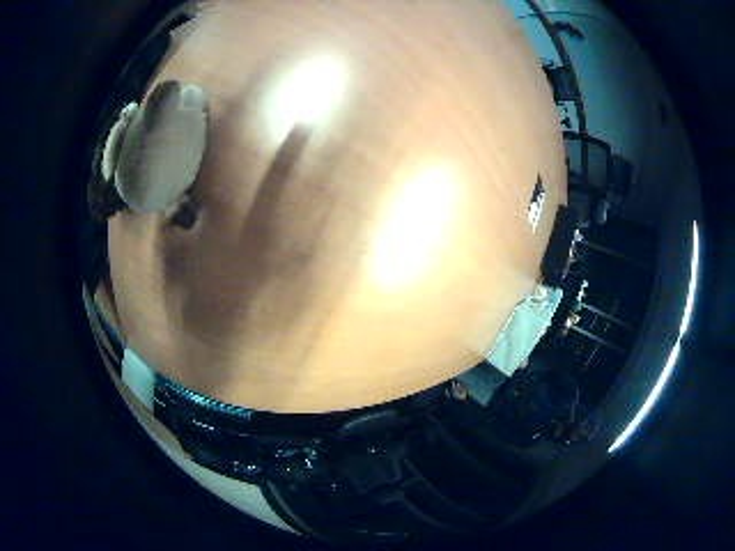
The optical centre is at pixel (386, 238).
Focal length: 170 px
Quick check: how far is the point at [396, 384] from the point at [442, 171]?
About 44.7 cm
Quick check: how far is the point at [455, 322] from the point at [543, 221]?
About 60.4 cm
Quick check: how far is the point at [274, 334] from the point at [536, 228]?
About 78.9 cm
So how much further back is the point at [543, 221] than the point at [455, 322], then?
About 21.2 cm
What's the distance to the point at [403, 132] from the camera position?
About 16.9 cm
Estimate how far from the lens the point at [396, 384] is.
About 31.8 cm
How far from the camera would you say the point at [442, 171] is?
About 21.1 cm
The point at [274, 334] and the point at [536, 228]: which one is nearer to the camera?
The point at [274, 334]
